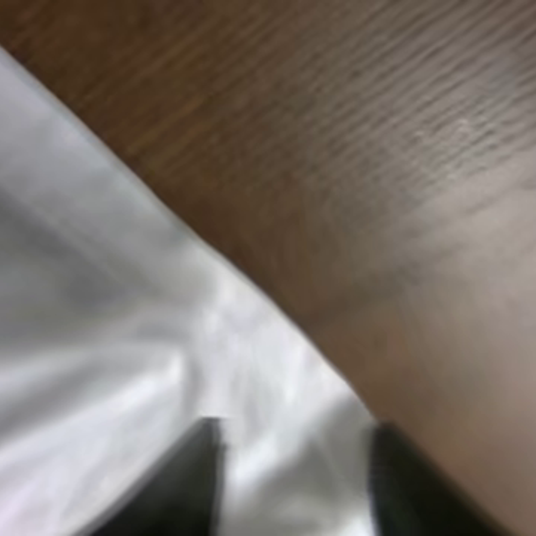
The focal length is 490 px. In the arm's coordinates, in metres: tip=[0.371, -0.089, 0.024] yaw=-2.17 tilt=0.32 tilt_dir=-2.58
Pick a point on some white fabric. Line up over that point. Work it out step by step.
White fabric: pixel (45, 328)
Going straight down, the gripper lands at: (255, 336)
Gap right in the image ≈ -0.047 m
Gap up in the image ≈ 0.012 m
Image right, in the arm's axes = (cos(yaw), sin(yaw)) = (cos(-2.17), sin(-2.17)) = (-0.564, -0.826)
Image up, in the arm's axes = (-sin(yaw), cos(yaw)) = (0.826, -0.564)
Move = gap right × image right + gap up × image up = -0.047 × (-0.564, -0.826) + 0.012 × (0.826, -0.564) = (0.036, 0.032) m
Goal = tip + move = (0.371, -0.089) + (0.036, 0.032) = (0.407, -0.057) m
Length of the move = √(0.036² + 0.032²) = 0.048 m
Lined up before moving (within 0.02 m)? 0.048 ≥ 0.02, so no
